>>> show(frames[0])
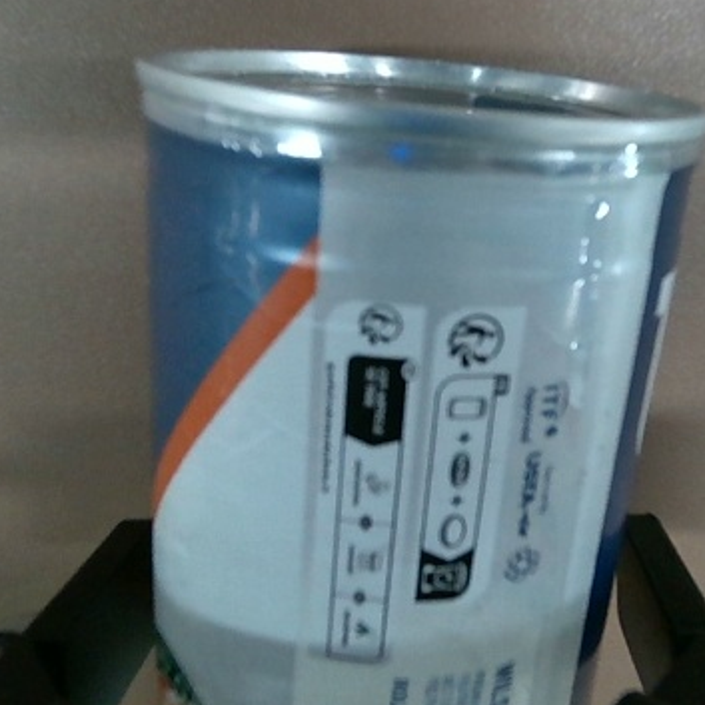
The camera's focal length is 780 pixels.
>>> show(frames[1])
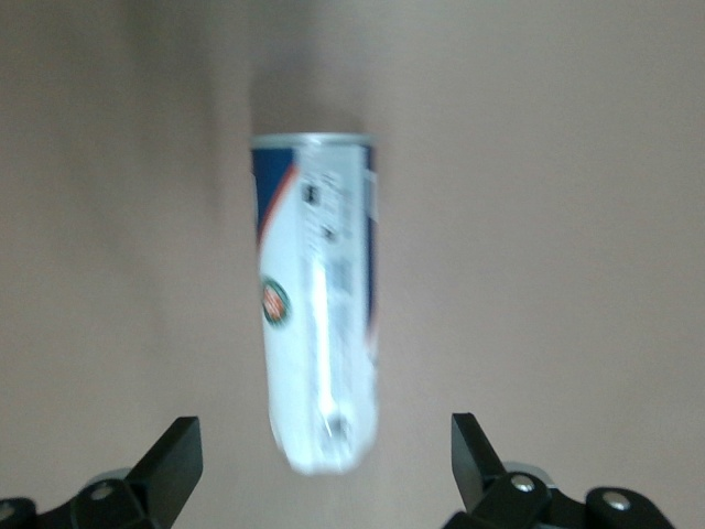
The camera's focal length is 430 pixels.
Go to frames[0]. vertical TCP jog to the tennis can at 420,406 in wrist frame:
5 centimeters up
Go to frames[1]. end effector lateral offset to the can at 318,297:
1 centimeter to the left
